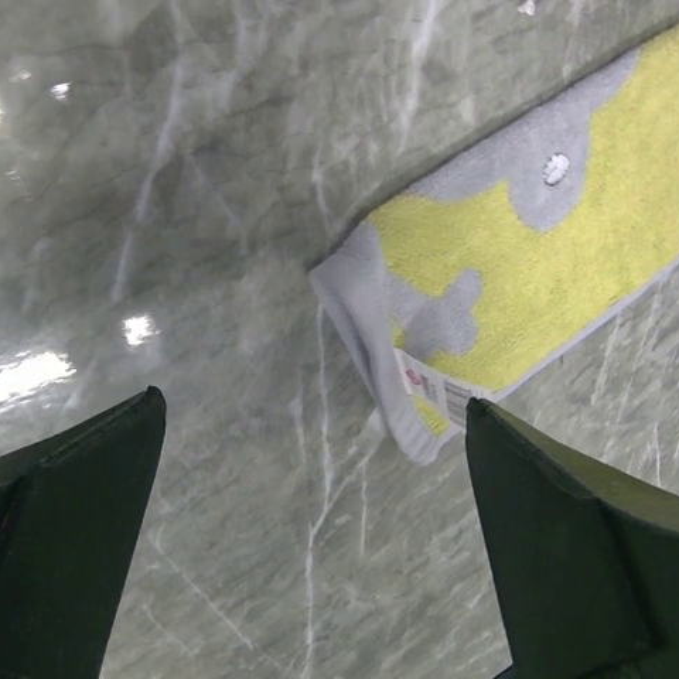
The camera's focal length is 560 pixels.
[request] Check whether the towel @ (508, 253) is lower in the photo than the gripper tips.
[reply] no
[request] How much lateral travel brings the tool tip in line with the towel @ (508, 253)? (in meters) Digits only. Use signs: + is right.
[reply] +0.084
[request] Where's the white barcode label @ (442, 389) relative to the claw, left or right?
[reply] right
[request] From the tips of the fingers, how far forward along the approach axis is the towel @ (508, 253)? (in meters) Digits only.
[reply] 0.111
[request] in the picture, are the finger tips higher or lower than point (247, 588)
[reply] higher
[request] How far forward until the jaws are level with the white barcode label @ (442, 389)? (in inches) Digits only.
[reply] 2.0
